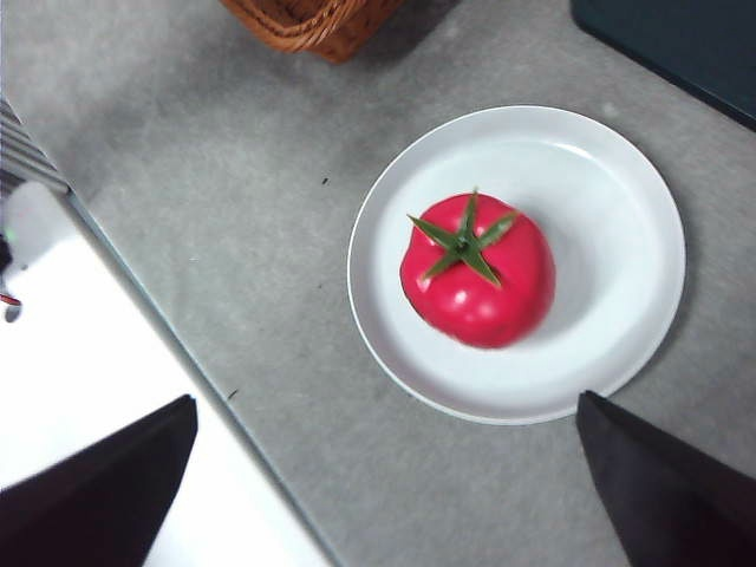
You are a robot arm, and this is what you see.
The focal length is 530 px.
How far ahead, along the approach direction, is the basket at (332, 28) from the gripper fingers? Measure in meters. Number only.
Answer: 0.265
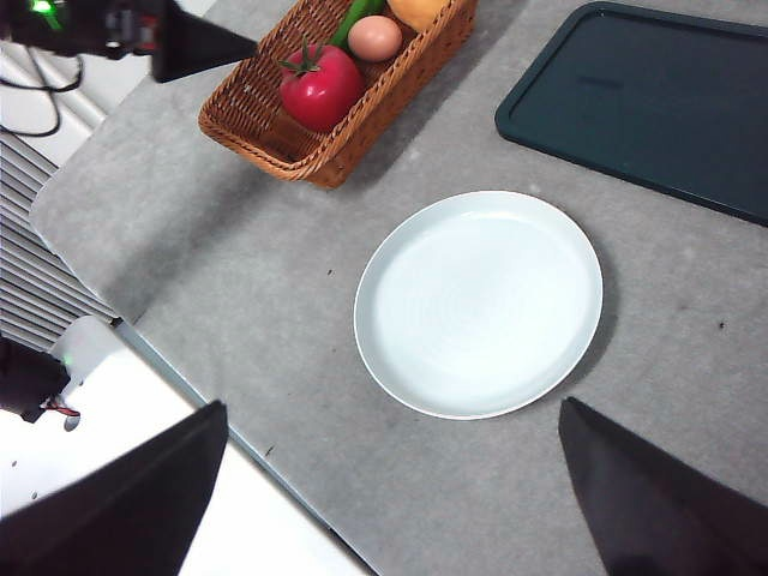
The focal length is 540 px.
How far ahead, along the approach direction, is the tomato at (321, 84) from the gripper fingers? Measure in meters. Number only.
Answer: 0.417
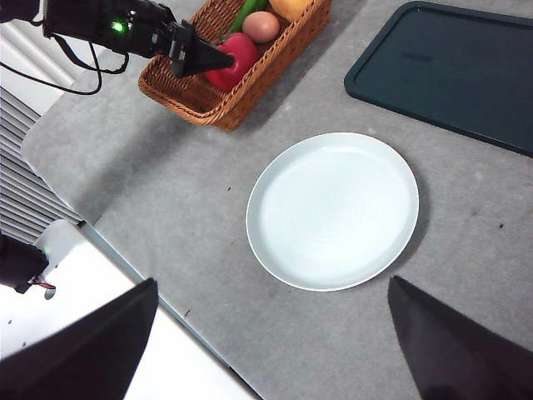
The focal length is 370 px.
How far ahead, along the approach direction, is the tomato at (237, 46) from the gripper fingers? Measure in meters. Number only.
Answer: 0.428
